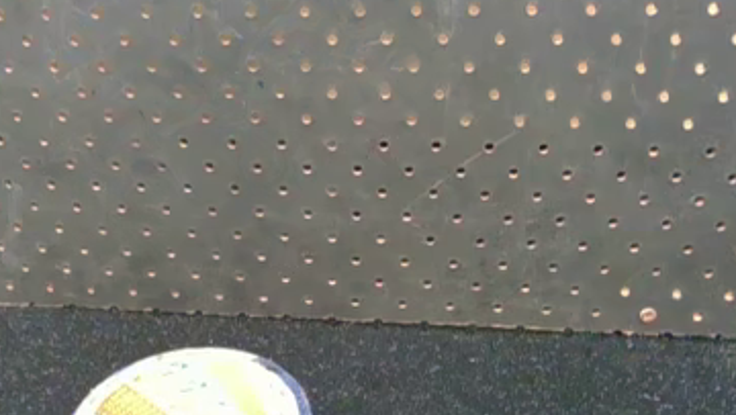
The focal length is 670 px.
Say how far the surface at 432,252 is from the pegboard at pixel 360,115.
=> 8.3 centimetres
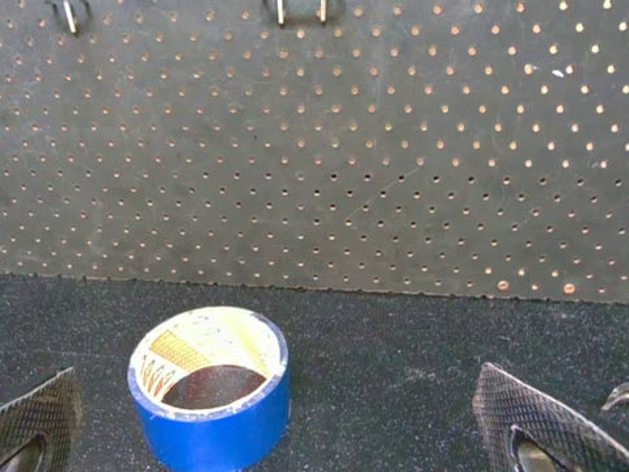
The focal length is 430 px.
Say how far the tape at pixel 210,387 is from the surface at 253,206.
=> 14.5 centimetres
